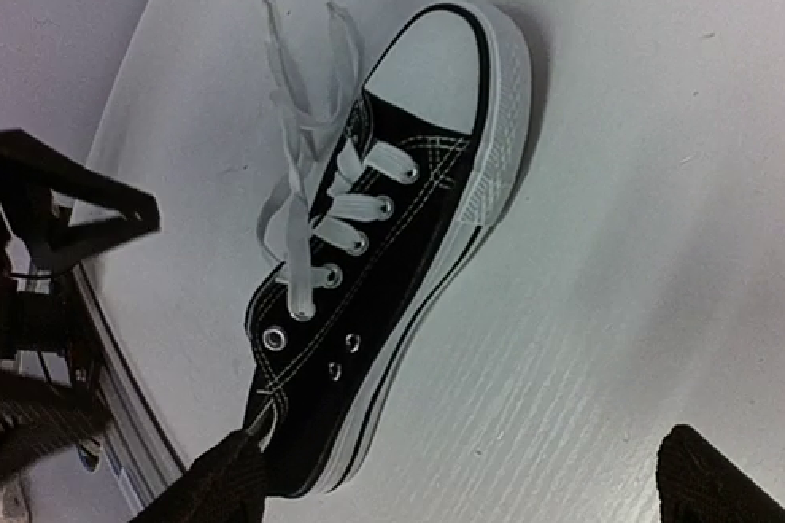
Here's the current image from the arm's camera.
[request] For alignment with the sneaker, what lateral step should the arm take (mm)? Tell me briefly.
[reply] Approximately 20 millimeters to the left.
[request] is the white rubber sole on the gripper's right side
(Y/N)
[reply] Y
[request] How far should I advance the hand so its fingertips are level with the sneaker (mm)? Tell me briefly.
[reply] About 125 millimeters, forward only.
